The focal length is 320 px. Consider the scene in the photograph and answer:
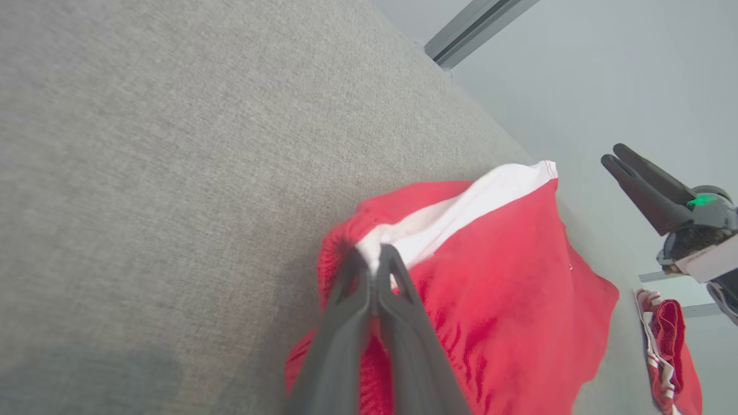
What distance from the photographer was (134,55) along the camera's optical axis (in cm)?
12.1

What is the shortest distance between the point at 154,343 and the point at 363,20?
0.745 ft

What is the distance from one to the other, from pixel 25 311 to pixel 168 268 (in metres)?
0.034

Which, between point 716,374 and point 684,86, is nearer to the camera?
point 684,86

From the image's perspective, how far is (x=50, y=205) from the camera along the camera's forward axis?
92 mm

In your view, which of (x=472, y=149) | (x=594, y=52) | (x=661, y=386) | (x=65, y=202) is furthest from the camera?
(x=594, y=52)

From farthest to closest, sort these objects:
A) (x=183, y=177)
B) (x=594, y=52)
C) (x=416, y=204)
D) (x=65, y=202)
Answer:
(x=594, y=52), (x=416, y=204), (x=183, y=177), (x=65, y=202)

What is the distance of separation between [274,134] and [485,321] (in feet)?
0.462

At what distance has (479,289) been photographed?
175 mm

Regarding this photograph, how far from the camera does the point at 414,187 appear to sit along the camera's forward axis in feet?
0.580

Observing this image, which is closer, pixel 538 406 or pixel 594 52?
pixel 538 406

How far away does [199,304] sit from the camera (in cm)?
10.6

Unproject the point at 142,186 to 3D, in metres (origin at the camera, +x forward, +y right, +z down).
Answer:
(0.107, -0.074, -0.007)

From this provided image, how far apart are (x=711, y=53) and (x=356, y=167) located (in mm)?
643

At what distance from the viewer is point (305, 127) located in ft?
0.519

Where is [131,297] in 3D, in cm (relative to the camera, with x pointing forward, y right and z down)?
(9.6, -7.0, 2.6)

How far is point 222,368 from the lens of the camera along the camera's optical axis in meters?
0.104

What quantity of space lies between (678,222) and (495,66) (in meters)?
0.410

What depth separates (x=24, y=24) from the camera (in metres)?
0.102

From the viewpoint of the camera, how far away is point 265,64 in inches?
6.19

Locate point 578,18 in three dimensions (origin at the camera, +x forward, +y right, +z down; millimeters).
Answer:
(468, 311, -283)

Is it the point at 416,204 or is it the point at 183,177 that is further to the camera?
the point at 416,204

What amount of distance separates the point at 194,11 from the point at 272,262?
117 mm
